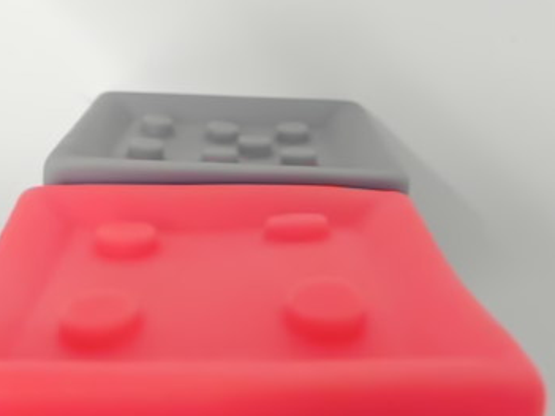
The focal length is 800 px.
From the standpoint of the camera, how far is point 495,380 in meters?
0.069

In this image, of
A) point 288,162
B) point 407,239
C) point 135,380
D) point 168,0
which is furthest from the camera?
point 168,0

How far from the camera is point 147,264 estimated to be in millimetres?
87

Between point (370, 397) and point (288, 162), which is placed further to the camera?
point (288, 162)

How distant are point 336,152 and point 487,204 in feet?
0.186

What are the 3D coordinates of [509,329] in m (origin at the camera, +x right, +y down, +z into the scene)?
(0.052, 0.027, 0.185)

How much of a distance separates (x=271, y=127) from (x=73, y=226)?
6.0 cm

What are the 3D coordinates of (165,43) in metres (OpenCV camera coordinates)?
(-0.023, -0.033, 0.161)

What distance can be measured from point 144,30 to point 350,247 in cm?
8.6

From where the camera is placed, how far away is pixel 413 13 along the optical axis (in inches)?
6.38

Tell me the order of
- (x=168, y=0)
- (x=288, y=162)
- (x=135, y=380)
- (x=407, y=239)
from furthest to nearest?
(x=168, y=0), (x=288, y=162), (x=407, y=239), (x=135, y=380)

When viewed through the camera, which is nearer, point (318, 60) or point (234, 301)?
point (234, 301)

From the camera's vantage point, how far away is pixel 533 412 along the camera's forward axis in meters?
0.070

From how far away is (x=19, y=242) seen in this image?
88 mm

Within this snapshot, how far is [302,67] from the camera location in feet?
0.539

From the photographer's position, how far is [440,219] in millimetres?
176

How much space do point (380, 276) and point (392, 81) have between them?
0.088 meters

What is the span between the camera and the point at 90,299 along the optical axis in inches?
2.95

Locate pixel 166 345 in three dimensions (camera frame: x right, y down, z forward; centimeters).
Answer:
(-1.0, 1.2, 7.1)

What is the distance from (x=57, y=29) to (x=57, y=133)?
0.022 meters

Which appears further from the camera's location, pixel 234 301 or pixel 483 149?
pixel 483 149

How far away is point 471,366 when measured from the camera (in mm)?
70

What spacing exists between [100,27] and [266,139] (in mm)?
46
